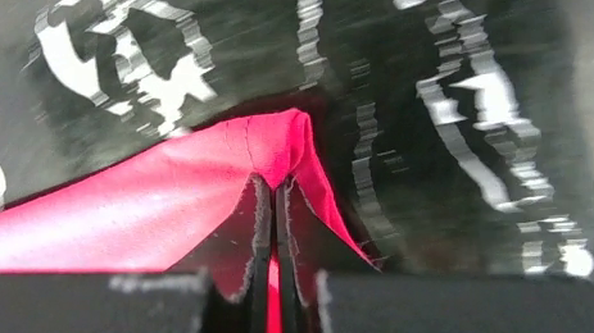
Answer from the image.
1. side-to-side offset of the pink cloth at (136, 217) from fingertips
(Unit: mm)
46 mm left
